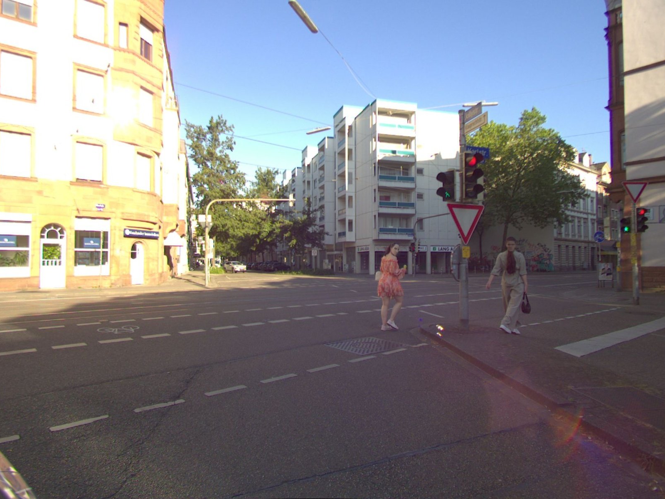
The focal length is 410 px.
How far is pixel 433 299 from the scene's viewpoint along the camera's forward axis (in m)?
15.7

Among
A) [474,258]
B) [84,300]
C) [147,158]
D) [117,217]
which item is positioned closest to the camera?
[84,300]

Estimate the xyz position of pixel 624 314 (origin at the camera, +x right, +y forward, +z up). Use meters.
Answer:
(8.40, 12.24, -1.81)

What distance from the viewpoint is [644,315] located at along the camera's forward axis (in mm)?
11888

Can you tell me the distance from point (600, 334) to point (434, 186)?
40.8 metres

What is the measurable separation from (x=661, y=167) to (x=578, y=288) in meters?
7.48

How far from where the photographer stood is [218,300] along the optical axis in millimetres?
15730

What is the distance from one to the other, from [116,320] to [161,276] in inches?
671

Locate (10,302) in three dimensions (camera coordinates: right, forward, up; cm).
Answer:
(-1203, 1510, -194)

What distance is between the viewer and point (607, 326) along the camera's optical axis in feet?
31.7

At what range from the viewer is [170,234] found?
28002mm

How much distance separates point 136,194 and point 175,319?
47.5ft

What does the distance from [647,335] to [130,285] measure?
21695mm

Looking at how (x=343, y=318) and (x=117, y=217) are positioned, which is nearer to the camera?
(x=343, y=318)

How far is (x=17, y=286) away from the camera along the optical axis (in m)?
18.3

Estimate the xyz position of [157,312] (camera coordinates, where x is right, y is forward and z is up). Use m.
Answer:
(-5.00, 11.70, -1.75)

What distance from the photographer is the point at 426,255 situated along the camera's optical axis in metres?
47.3

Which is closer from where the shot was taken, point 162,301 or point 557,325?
point 557,325

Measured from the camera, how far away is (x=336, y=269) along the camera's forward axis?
56.0 metres

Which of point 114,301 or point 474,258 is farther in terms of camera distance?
point 474,258

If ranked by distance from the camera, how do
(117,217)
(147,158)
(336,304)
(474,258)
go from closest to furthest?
(336,304), (117,217), (147,158), (474,258)

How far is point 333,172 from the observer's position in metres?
57.5

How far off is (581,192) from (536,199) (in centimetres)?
880
